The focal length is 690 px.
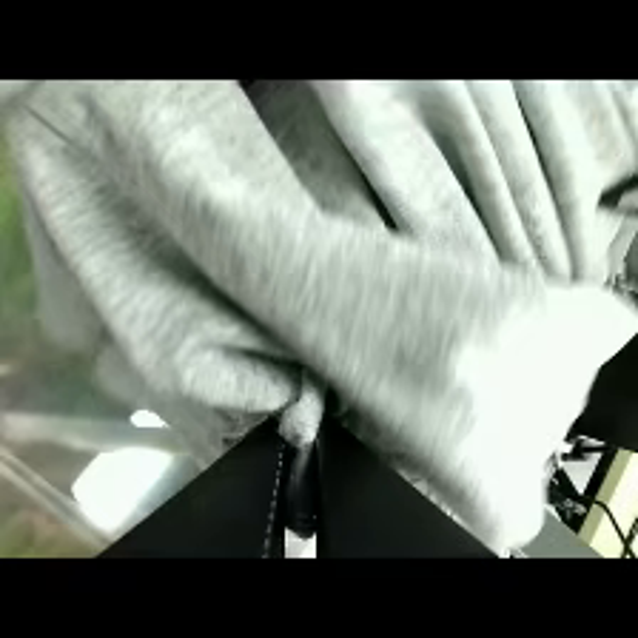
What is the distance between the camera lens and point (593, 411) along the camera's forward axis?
1.883ft

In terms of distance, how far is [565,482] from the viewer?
68.2 cm

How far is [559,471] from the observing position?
664 millimetres

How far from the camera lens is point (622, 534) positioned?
79.6 cm

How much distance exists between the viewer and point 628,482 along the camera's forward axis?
0.76 meters

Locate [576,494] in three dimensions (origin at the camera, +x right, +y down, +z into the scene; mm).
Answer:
(290, 171, 711)

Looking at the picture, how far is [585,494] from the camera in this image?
736 mm

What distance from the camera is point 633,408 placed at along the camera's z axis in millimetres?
541

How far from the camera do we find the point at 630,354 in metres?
0.52

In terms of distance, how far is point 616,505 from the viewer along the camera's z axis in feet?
2.47
